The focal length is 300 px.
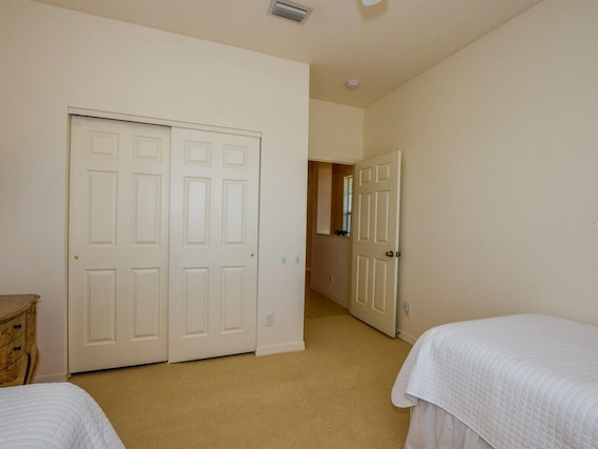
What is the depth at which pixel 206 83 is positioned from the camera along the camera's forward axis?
2.57 m

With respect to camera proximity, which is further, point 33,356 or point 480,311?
point 480,311

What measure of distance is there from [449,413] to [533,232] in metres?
1.38

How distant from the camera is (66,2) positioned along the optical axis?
216 centimetres

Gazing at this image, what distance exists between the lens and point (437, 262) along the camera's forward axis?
2.80m

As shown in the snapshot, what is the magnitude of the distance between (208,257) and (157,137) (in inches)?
43.5

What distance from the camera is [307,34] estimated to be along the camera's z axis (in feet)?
7.94

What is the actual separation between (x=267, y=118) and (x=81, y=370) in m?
2.58

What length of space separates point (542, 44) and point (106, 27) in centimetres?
314

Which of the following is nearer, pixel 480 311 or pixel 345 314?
pixel 480 311

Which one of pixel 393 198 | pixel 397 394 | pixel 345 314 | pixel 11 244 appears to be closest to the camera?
pixel 397 394

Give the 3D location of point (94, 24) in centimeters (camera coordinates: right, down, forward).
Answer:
(-155, -151, 229)

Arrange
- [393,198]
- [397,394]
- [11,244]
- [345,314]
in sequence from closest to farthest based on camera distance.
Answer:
[397,394] < [11,244] < [393,198] < [345,314]

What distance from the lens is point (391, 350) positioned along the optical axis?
291cm

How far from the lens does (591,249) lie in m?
1.73

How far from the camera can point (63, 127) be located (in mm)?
2229

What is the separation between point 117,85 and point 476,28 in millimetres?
2823

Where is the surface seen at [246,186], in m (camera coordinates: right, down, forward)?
(-0.48, -0.35, 2.75)

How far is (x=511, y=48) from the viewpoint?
2177 millimetres

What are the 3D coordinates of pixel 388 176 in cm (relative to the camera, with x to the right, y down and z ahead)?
(99, -54, 330)

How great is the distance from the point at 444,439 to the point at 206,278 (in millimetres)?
2030

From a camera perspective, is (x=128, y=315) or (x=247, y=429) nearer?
(x=247, y=429)

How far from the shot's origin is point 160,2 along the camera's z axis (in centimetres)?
212
